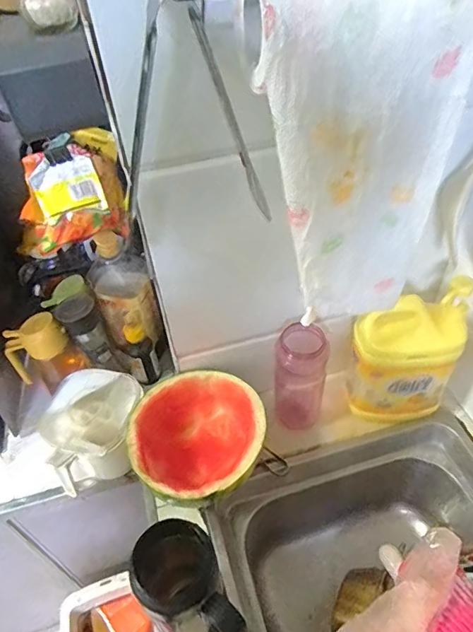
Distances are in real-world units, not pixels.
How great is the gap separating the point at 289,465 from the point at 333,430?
0.097 meters

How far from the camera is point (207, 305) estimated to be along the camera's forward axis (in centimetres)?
66.2

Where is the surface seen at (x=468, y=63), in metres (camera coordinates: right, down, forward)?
(0.181, -0.197, 0.363)

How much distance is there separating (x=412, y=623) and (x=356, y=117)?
1.125ft

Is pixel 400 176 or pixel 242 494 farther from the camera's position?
pixel 242 494

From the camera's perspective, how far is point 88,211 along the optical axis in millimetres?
668

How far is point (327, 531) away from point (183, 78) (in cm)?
74.3

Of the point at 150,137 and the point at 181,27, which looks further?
the point at 150,137

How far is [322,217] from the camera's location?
422mm

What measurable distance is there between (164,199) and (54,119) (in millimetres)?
135

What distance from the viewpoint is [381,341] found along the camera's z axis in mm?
625

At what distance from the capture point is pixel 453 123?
0.395 m

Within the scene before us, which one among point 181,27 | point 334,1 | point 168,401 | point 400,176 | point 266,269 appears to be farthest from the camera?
point 168,401

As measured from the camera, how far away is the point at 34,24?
39.3 centimetres

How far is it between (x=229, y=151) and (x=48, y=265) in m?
0.496

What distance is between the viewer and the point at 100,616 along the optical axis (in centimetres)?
101.1

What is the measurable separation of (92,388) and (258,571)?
42.1 centimetres

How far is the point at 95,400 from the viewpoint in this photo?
724 mm

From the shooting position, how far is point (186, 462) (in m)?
0.732

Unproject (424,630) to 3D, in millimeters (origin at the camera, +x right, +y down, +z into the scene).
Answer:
(101, 168, 250)

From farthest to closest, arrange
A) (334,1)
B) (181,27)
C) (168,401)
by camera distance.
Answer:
(168,401) > (181,27) > (334,1)

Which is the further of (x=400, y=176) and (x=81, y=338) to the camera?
(x=81, y=338)

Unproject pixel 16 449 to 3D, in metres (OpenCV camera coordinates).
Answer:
(-0.370, 0.224, 0.783)
